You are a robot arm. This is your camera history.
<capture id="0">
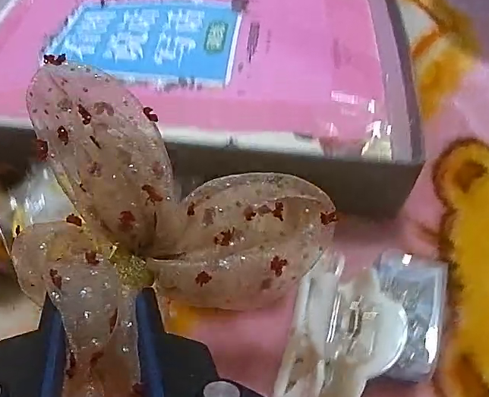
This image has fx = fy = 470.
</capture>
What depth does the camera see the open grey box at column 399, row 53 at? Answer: about 24.5 cm
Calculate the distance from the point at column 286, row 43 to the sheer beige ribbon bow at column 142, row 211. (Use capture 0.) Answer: about 20.0 cm
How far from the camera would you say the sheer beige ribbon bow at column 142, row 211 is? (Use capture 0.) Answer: about 12.9 cm
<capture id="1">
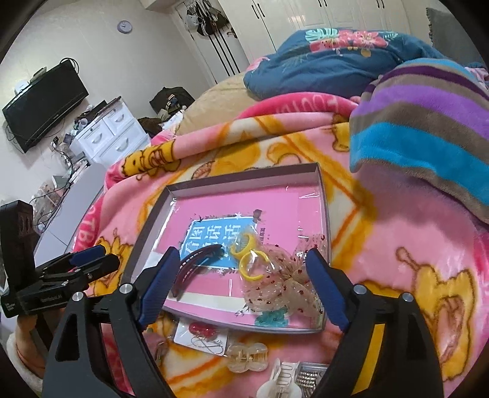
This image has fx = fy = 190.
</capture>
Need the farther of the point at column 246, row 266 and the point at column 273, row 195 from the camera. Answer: the point at column 273, row 195
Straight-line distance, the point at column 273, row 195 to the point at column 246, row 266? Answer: about 13.1 cm
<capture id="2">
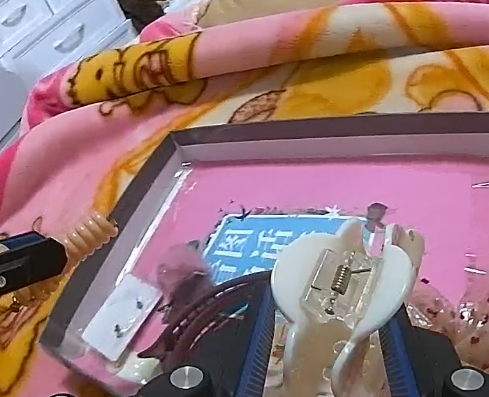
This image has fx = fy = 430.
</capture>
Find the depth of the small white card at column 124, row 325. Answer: about 29.3 cm
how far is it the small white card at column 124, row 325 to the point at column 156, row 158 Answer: about 15.9 cm
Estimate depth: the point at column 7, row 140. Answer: about 119.2 cm
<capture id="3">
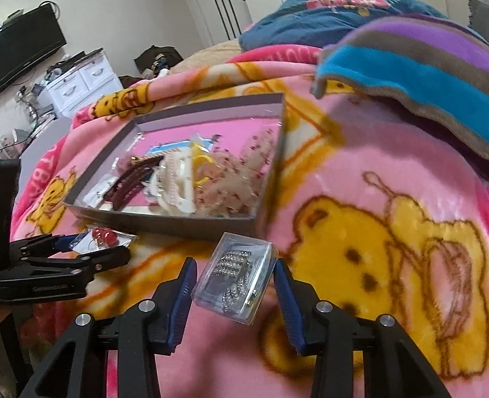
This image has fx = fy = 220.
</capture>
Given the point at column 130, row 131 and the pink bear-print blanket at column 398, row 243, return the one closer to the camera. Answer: the pink bear-print blanket at column 398, row 243
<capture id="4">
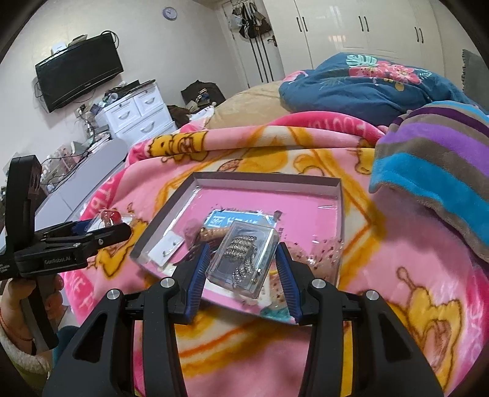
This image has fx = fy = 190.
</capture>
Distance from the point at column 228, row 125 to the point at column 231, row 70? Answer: about 275.3 cm
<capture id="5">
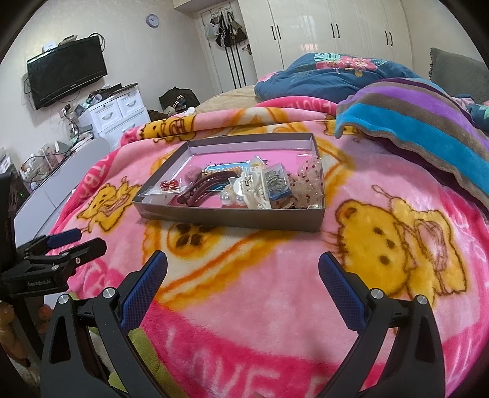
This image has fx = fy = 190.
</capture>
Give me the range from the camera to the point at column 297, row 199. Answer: about 23.2 cm
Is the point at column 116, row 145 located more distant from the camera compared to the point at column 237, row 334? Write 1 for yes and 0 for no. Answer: 1
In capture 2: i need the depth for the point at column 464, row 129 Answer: about 26.7 cm
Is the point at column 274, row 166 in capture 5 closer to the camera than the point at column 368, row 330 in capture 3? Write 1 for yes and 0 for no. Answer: 0
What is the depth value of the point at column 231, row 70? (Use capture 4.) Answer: about 266.5 cm
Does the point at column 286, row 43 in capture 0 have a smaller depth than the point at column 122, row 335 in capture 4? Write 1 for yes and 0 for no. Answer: 0
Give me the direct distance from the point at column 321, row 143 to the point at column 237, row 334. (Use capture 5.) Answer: about 39.9 cm
